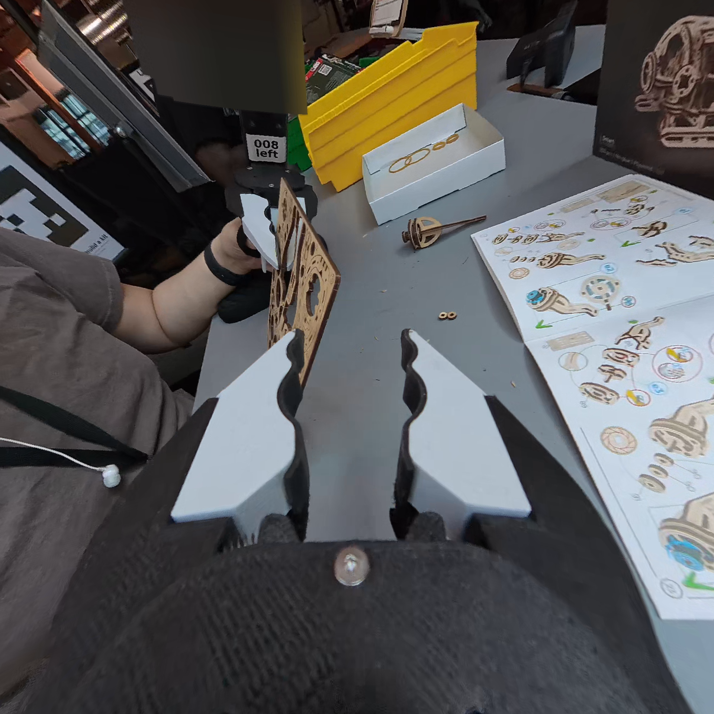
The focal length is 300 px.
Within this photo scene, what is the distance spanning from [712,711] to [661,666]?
0.132 m

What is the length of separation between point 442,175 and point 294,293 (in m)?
0.278

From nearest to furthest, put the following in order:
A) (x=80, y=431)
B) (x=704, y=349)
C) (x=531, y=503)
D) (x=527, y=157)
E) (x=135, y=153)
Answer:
(x=531, y=503) < (x=704, y=349) < (x=80, y=431) < (x=527, y=157) < (x=135, y=153)

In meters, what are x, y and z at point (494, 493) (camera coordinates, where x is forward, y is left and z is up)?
(0.065, -0.030, -0.030)

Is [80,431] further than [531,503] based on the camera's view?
Yes

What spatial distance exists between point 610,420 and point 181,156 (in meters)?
0.848

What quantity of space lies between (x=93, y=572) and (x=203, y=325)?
18.61 inches

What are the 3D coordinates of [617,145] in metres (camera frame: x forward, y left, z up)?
(0.278, -0.242, 0.196)

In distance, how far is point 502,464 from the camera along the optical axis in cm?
7.1

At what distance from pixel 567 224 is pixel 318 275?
0.235 metres

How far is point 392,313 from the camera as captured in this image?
30.1 cm

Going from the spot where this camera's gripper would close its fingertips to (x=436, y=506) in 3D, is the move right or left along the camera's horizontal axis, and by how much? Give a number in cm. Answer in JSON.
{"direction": "right", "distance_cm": 2.0}

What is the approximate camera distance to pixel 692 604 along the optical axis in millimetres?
121

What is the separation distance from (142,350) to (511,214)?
1.760 ft

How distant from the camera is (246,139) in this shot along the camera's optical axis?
302mm

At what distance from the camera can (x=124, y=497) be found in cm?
6.5

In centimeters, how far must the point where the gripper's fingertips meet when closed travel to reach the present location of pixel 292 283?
8.5

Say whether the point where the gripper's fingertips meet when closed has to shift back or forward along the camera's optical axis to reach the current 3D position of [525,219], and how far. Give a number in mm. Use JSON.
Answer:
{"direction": "forward", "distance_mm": 144}

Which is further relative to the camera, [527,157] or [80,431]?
[527,157]

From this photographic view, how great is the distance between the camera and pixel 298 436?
0.079 meters

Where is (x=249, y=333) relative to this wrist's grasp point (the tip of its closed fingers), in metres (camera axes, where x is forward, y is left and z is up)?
(0.241, 0.140, 0.018)

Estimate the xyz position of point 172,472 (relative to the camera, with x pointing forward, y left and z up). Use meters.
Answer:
(0.070, 0.043, -0.027)

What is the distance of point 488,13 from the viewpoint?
2914mm

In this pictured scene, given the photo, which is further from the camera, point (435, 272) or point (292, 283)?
point (435, 272)

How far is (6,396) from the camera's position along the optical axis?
24.4 centimetres

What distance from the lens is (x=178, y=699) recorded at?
0.124 feet

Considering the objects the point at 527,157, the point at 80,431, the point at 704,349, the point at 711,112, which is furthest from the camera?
the point at 527,157
